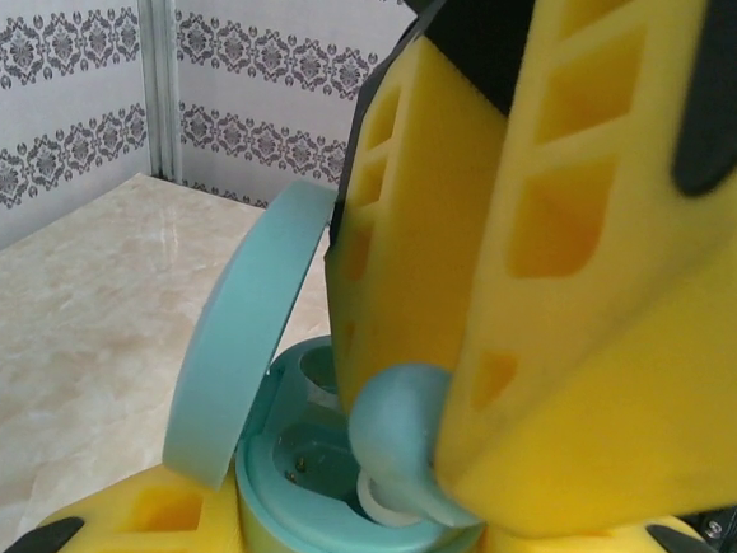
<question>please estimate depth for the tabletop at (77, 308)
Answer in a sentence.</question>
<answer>The camera sees the tabletop at (77, 308) at a depth of 52.2 cm.</answer>
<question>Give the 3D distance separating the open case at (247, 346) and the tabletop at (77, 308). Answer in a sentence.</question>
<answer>Measured point to point, the open case at (247, 346) and the tabletop at (77, 308) are 55.5 cm apart.</answer>
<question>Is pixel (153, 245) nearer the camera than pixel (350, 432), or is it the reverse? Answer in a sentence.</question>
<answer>In the depth comparison of pixel (153, 245) and pixel (350, 432), the closer one is pixel (350, 432).</answer>
